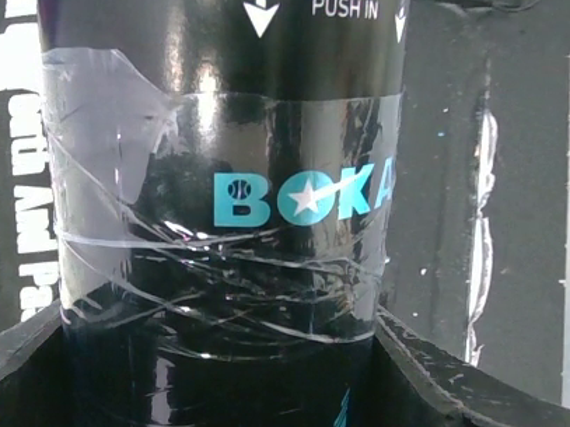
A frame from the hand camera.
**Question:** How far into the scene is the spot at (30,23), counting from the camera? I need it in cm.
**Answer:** Its depth is about 27.4 cm.

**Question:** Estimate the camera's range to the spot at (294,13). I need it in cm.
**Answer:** Close to 7.1 cm.

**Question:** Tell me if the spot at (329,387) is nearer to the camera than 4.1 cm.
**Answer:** no

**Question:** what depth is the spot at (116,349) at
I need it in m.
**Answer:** Somewhere near 0.085 m.

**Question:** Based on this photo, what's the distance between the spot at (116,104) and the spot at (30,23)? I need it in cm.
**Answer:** Roughly 24.0 cm.

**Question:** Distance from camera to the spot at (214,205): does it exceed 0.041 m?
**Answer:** yes

